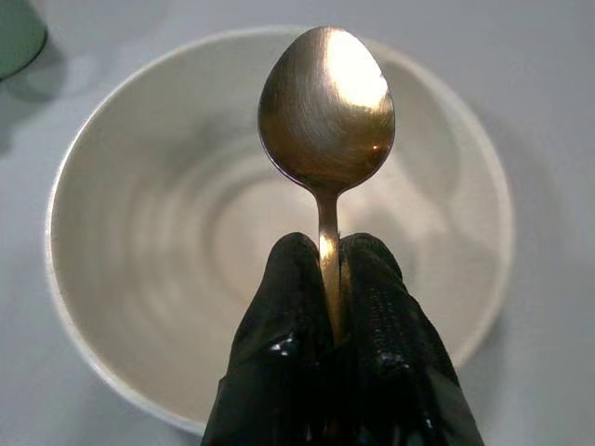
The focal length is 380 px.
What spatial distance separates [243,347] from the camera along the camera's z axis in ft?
0.21

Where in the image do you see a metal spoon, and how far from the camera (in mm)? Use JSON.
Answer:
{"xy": [327, 104], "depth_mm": 109}

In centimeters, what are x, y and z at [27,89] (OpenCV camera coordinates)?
(-17.1, -8.1, 23.5)

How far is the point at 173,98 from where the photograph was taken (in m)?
0.16

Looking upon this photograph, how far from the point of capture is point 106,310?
13.5 cm

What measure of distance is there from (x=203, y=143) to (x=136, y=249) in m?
0.06

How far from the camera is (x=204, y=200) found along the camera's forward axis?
0.18 m

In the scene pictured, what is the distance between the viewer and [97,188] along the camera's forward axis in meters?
0.15

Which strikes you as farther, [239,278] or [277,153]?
[239,278]

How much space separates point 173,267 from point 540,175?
0.627 feet

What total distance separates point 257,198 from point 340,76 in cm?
8.7

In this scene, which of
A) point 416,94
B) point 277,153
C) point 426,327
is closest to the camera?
point 426,327

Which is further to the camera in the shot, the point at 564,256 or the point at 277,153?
the point at 564,256

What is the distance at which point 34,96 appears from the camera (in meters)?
0.23

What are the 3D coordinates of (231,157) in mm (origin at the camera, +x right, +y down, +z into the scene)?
(-33, -30, 185)

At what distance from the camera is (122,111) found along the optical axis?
0.491 feet

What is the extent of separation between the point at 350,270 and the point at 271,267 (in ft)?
0.06

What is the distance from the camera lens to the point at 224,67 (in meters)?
0.16
